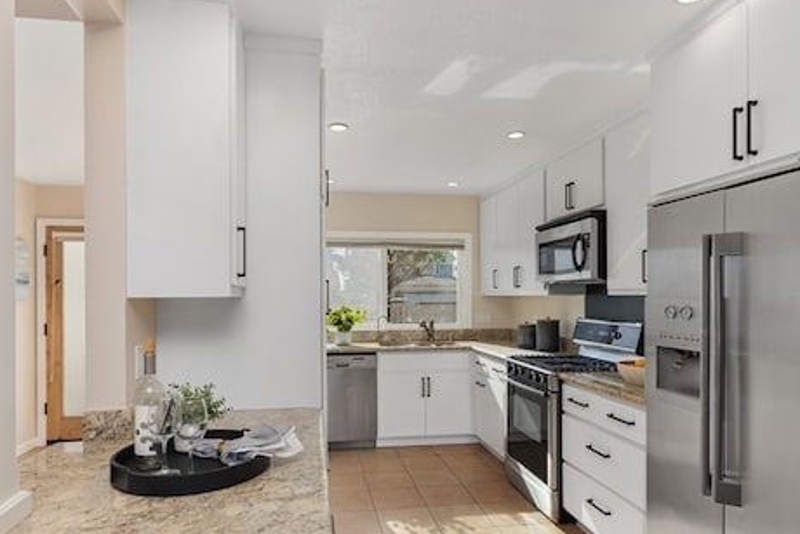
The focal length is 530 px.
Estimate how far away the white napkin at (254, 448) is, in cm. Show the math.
Edge pixels: (192, 452), (300, 439)
Physical span ≈ 30.2 cm
Apparent span = √((300 - 192)² + (452 - 439)²) = 109 px
Distance = focal length · physical span / apparent span = 530 · 30.2 / 109 = 146.8 cm
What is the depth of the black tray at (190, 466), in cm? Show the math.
Edge pixels: (111, 485), (268, 456)
Physical span ≈ 39.2 cm
Apparent span = √((268 - 111)² + (485 - 456)²) = 160 px
Distance = focal length · physical span / apparent span = 530 · 39.2 / 160 = 129.8 cm
